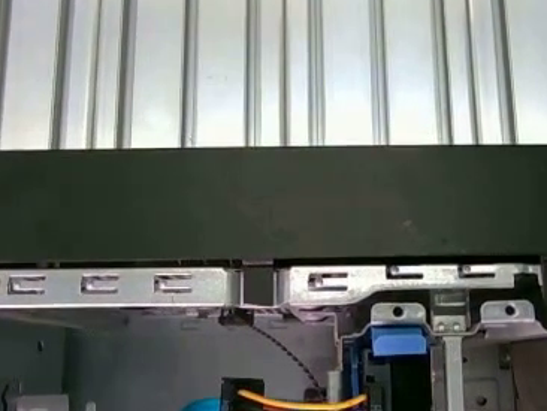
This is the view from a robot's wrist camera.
Can you tell if the spot at <440, 8> is closer to the camera than the spot @ <402, 392>? Return JSON.
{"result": false}
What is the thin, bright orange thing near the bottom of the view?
It looks like an orange cable or wire.
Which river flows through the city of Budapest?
The Danube
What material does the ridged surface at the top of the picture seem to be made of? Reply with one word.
Metal
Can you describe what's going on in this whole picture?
The view shows what looks like the open inside of a metal case, with a slotted silver rail, a blue piece, and some wiring in the lower part. A wide dark band runs across the middle, and a shiny ridged surface fills the top.
